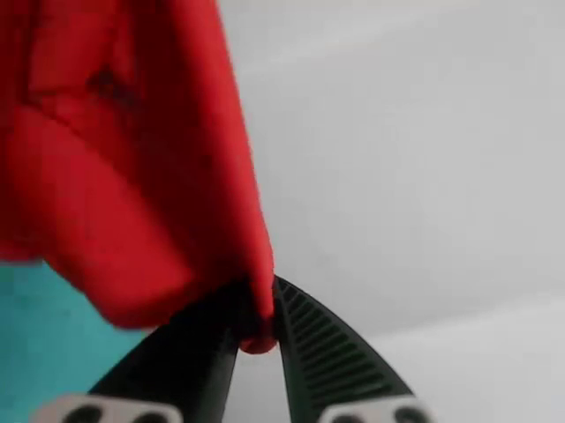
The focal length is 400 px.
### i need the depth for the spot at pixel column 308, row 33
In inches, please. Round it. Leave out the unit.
21

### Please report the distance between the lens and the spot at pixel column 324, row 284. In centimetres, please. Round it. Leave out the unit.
48

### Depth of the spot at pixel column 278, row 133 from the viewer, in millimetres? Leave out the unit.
536

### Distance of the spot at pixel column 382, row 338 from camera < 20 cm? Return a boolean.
false

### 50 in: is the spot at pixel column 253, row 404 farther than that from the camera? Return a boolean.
false

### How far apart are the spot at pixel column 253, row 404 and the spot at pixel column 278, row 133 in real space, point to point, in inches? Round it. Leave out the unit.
15

